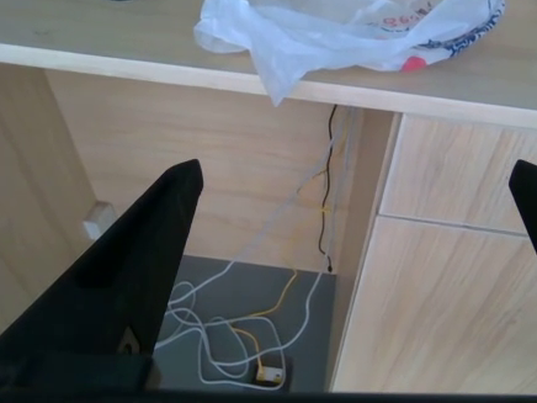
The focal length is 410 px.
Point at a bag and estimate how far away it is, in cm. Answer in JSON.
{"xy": [323, 33], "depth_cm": 33.1}
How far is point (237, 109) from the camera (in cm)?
94.8
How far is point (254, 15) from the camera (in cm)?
31.1
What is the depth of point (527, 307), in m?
0.549
